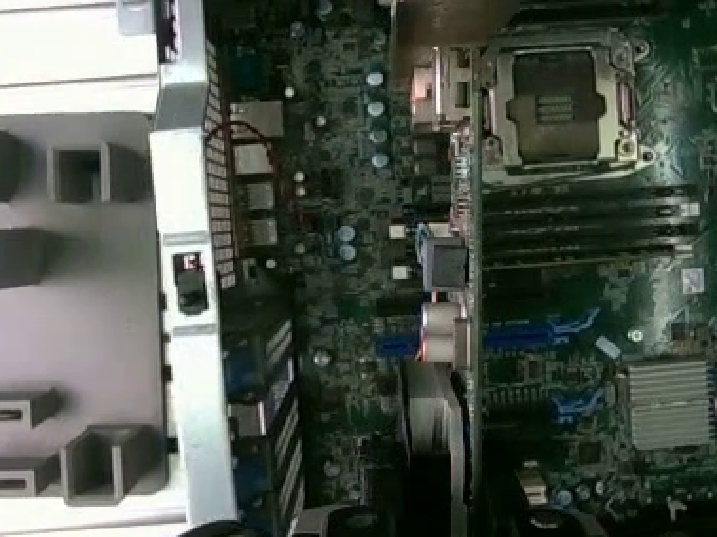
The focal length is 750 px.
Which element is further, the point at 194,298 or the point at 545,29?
the point at 545,29

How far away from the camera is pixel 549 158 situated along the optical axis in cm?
37.8

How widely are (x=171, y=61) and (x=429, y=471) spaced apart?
0.172 meters

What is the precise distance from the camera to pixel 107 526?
41.9cm

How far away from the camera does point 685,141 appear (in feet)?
1.238

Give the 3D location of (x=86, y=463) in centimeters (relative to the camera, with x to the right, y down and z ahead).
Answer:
(-13.8, 9.9, 38.8)

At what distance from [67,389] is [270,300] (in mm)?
139

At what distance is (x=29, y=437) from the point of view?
0.414 meters

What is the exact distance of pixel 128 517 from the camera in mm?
419

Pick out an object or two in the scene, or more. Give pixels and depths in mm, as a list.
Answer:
- CPU socket (558, 109): 376 mm

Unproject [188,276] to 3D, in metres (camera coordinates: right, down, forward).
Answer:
(-0.054, 0.002, 0.241)

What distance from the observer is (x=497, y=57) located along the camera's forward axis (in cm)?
37.5

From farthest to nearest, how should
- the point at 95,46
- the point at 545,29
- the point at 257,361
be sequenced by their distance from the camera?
the point at 95,46
the point at 545,29
the point at 257,361

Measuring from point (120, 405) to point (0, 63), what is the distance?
7.70 inches

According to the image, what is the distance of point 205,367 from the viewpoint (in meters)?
0.242

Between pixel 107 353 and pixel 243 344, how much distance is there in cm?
15.9

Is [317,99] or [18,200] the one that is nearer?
[317,99]

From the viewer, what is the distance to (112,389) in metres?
0.412
